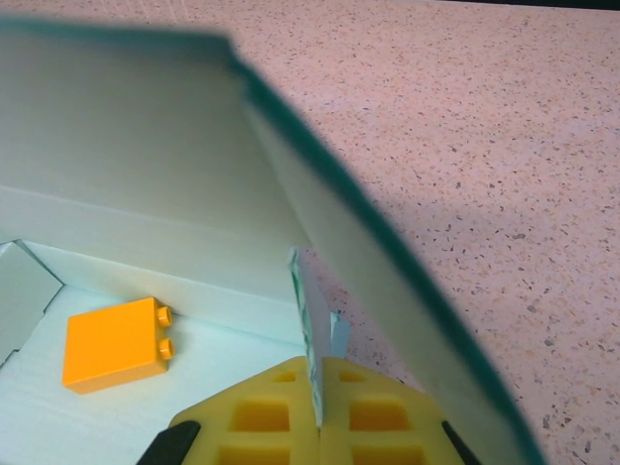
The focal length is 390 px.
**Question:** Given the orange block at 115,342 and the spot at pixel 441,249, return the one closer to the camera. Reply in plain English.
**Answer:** The nearer one is the orange block at 115,342.

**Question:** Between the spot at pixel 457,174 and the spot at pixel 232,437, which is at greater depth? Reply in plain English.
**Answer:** The spot at pixel 457,174 is the farther one.

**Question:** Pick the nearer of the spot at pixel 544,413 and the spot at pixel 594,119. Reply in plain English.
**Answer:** Should be the spot at pixel 544,413.

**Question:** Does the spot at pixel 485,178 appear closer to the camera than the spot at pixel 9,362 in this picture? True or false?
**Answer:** False.

